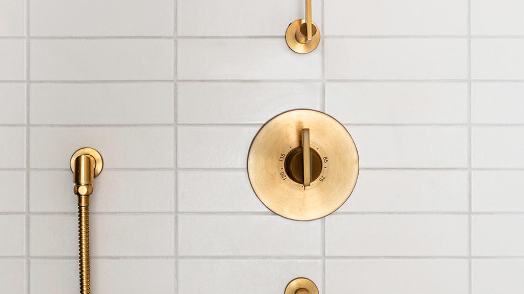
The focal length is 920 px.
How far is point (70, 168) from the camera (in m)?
1.440
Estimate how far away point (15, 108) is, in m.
1.441
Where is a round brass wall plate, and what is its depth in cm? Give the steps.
Position in the image: (280, 151)
Opposite edges: (250, 150), (355, 179)
Span in pixels = sqrt((355 - 250)^2 + (179 - 150)^2) = 109 px
Physical span: about 17.1 cm
Depth = focal length * physical span / span in pixels = 920 * 17.1 / 109 = 144.3 cm
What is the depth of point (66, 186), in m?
1.441
